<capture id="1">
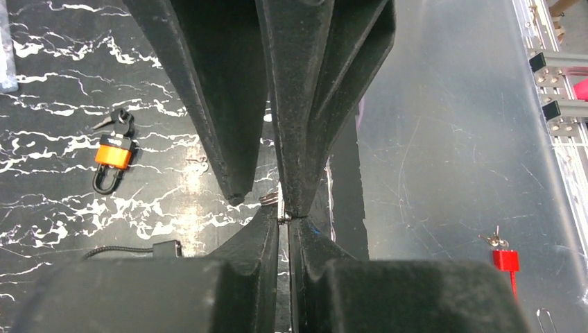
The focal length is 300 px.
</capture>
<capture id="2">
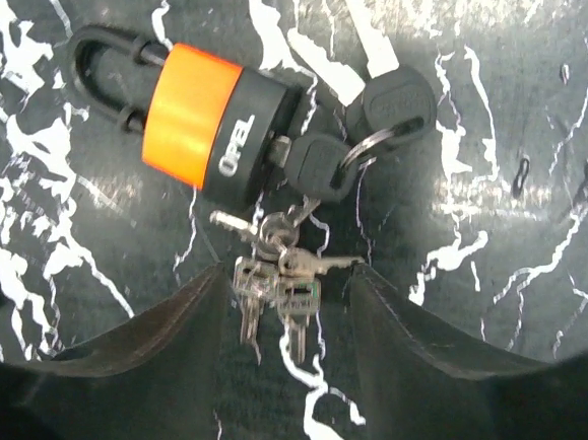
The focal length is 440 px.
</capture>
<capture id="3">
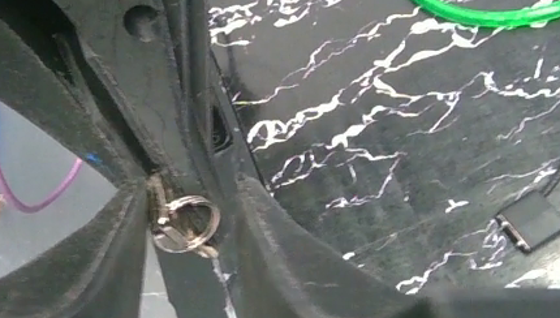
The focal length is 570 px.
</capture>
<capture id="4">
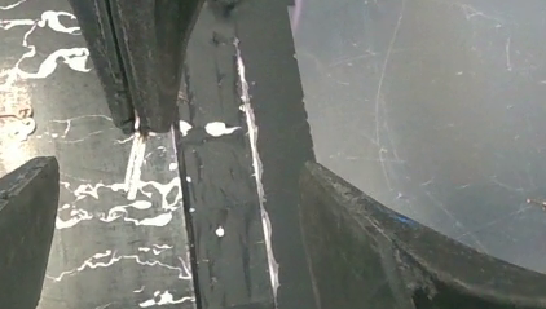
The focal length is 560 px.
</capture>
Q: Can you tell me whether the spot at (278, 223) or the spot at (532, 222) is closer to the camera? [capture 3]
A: the spot at (278, 223)
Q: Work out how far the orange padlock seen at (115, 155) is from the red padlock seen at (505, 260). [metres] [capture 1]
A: 0.612 m
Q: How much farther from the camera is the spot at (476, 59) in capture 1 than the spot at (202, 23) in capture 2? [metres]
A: 0.443 m
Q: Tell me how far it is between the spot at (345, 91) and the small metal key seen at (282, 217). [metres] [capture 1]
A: 0.053 m
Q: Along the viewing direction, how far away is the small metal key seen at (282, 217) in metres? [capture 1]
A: 0.115 m
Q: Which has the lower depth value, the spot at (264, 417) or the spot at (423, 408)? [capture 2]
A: the spot at (423, 408)
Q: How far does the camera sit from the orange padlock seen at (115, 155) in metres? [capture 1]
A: 0.427 m
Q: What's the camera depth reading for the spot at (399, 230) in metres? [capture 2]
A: 0.163 m
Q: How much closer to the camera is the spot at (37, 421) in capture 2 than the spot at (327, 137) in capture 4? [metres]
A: 0.480 m
